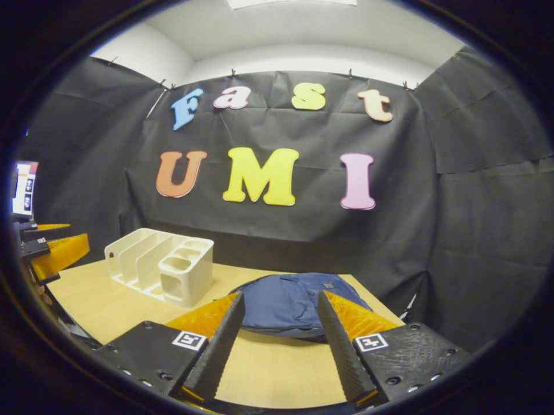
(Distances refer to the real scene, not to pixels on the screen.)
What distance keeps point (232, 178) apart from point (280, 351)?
82.8 centimetres

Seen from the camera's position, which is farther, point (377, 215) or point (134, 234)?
point (377, 215)

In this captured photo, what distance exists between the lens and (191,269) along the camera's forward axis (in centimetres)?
41.0

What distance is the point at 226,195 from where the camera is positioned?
0.90 metres

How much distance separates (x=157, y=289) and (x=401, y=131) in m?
1.30

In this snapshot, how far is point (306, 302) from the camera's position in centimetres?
38.6

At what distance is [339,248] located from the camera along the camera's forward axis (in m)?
0.82

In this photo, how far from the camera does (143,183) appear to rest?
940 mm

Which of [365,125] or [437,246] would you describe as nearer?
[437,246]

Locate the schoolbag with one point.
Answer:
[288,302]

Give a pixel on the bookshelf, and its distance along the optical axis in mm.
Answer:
(162, 265), 404 mm

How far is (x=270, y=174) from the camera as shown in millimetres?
884

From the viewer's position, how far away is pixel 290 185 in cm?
86.6

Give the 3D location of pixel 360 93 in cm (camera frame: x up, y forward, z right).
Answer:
(78.5, 85.4, 48.1)

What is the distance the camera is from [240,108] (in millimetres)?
954

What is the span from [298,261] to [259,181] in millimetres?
461

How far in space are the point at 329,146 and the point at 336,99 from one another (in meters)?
0.39

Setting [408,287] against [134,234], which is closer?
[134,234]

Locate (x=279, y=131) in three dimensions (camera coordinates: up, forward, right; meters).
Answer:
(0.453, 0.915, 0.012)
